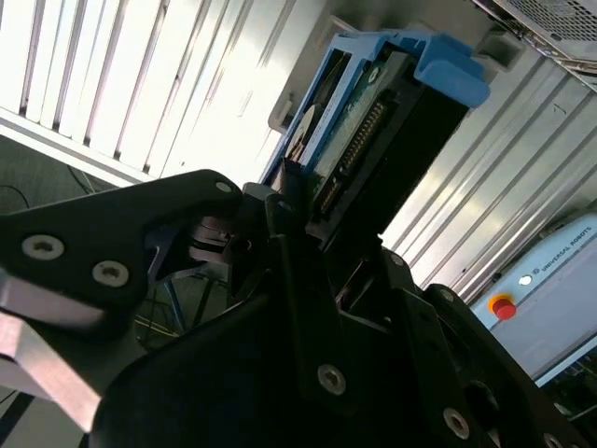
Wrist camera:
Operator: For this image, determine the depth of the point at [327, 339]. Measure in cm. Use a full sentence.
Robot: The point at [327, 339] lies at roughly 7 cm from the camera.
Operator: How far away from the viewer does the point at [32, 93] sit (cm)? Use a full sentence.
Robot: Looking through the camera, the point at [32, 93] is about 45 cm away.
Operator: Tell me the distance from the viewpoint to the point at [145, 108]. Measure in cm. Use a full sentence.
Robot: The point at [145, 108] has a depth from the camera of 45 cm.
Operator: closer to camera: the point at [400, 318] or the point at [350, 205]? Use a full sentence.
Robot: Out of the point at [400, 318] and the point at [350, 205], closest to the camera is the point at [400, 318].
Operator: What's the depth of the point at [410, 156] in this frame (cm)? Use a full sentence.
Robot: The distance between the lens and the point at [410, 156] is 11 cm.
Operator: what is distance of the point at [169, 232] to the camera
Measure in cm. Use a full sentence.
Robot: Along the camera's viewing axis, the point at [169, 232] is 9 cm out.
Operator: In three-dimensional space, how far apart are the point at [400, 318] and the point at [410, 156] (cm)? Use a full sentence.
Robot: The Euclidean distance from the point at [400, 318] to the point at [410, 156] measures 5 cm.
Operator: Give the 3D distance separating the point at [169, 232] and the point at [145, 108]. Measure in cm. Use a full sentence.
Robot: The direct distance between the point at [169, 232] and the point at [145, 108] works out to 42 cm.
